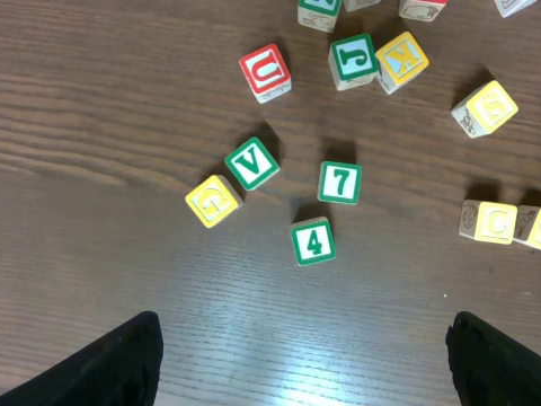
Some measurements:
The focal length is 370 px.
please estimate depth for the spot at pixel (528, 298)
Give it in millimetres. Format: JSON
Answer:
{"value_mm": 294}
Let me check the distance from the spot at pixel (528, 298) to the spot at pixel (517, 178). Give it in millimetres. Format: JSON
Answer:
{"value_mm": 103}
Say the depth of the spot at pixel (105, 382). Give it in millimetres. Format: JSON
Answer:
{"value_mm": 75}
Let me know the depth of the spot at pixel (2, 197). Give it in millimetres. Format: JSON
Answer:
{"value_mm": 328}
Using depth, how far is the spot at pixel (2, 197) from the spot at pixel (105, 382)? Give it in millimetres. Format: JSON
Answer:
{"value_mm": 320}
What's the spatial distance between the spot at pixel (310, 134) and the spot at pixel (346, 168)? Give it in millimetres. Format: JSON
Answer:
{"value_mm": 50}
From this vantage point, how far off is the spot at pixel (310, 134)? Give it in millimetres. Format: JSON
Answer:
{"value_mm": 302}
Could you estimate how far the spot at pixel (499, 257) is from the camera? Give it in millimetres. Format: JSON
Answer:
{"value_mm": 294}
